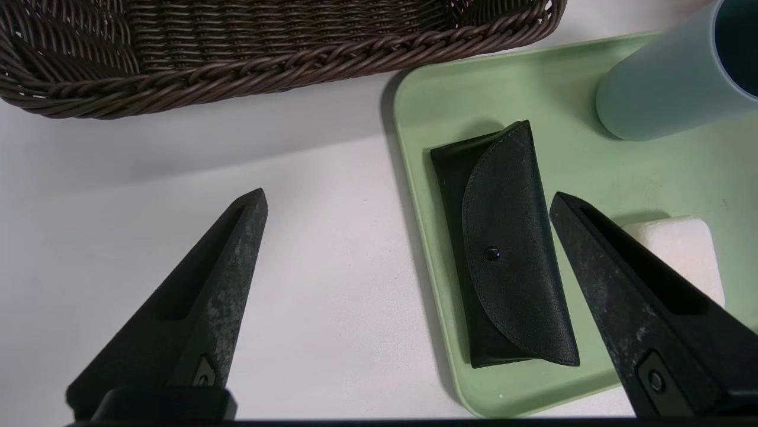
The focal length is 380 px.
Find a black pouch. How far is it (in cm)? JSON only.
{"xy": [485, 165], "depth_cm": 26.4}
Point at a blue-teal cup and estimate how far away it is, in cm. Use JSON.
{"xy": [683, 85], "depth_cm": 23.4}
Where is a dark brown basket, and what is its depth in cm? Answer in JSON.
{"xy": [106, 58], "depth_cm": 23.4}
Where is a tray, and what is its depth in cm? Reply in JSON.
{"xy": [685, 174], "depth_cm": 32.3}
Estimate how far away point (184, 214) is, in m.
0.268
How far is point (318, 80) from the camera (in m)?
0.190
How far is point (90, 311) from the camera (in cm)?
25.4
